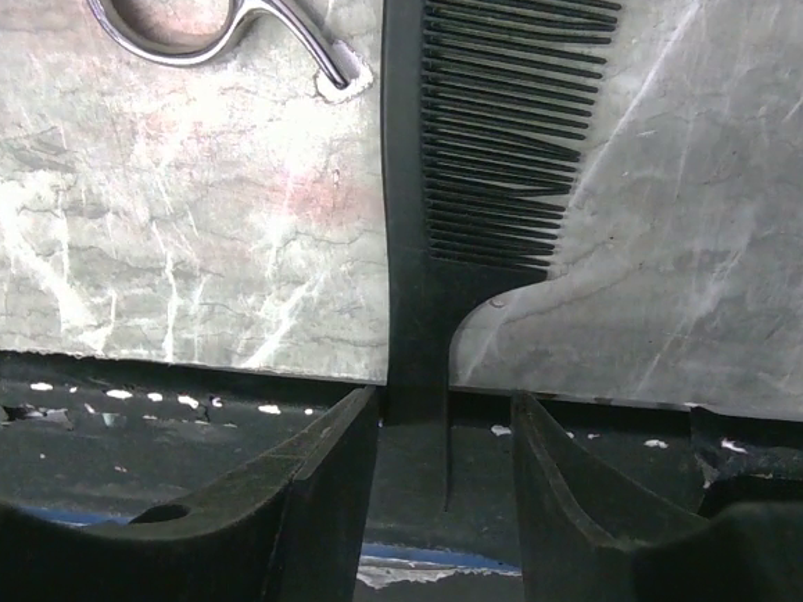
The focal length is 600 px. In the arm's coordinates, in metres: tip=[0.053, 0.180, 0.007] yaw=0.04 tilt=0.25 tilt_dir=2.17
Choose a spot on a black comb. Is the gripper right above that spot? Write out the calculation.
Black comb: at (491, 68)
Where the gripper would land: (441, 401)
Gap right in the picture ≈ 0.011 m
Gap up in the picture ≈ 0.079 m
Picture right, in the arm's axes = (cos(yaw), sin(yaw)) = (cos(0.04), sin(0.04)) = (0.999, 0.040)
Picture up, in the arm's axes = (-sin(yaw), cos(yaw)) = (-0.040, 0.999)
Move = gap right * picture right + gap up * picture up = 0.011 * (0.999, 0.040) + 0.079 * (-0.040, 0.999) = (0.008, 0.079) m
Target = tip + move = (0.053, 0.180) + (0.008, 0.079) = (0.061, 0.259) m
Length of the move = sqrt(0.008^2 + 0.079^2) = 0.079 m
Lined up (within 0.02 m)? 0.079 >= 0.02, so no
